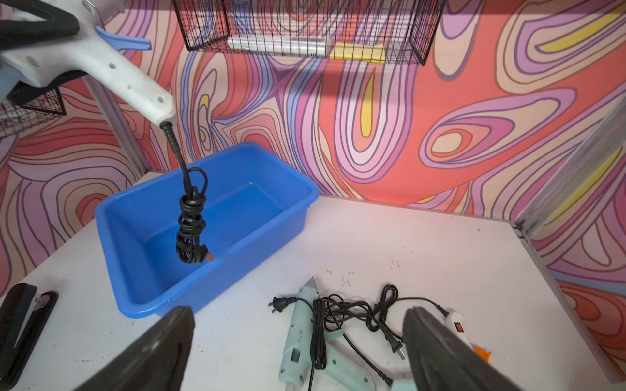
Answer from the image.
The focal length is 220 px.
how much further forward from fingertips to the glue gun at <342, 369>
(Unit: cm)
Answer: 13.2
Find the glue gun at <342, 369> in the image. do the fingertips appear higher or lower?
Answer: higher
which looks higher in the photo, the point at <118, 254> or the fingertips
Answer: the point at <118, 254>
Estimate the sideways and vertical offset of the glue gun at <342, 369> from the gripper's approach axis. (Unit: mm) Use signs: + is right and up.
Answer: +62, -296
